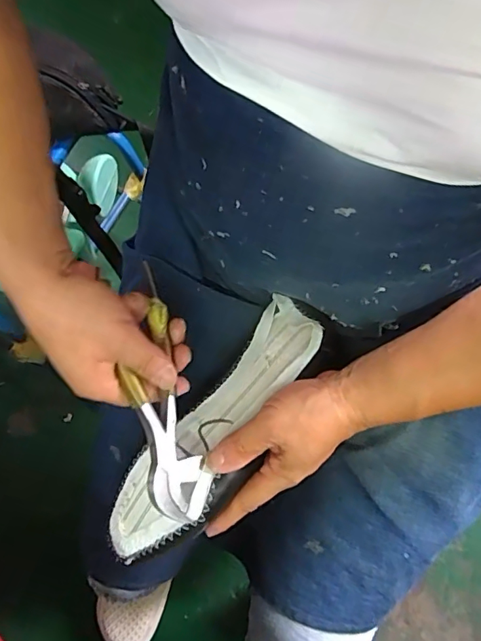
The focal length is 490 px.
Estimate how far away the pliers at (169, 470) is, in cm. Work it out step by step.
Edges: (144, 263), (205, 502)
Real size across the view ~ 18.3 cm
Size in the image = sqrt((205 - 144)**2 + (502 - 263)**2) = 247 px
Distance = focal length * real size / size in the image = 490 * 18.3 / 247 = 36.3 cm
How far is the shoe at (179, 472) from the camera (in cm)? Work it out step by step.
Edges: (289, 299), (123, 560)
Real size across the view ~ 24.9 cm
Size in the image = sqrt((289 - 123)**2 + (560 - 299)**2) = 309 px
Distance = focal length * real size / size in the image = 490 * 24.9 / 309 = 39.5 cm
